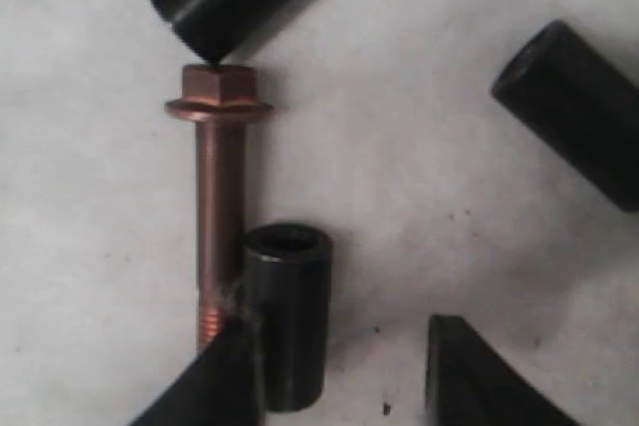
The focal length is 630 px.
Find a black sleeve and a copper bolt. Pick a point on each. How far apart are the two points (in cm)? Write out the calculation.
Black sleeve: at (289, 315), depth ~ 12.1 cm
Copper bolt: at (222, 200), depth ~ 12.5 cm
Offset in the image plane ~ 2.6 cm
Depth offset = 12.5 - 12.1 = 0.4 cm
Total distance = sqrt(offset in the image plane**2 + depth offset**2) = sqrt(2.6**2 + 0.4**2) = 2.6 cm
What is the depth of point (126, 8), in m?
0.13
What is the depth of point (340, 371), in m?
0.14
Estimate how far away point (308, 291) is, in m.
0.12
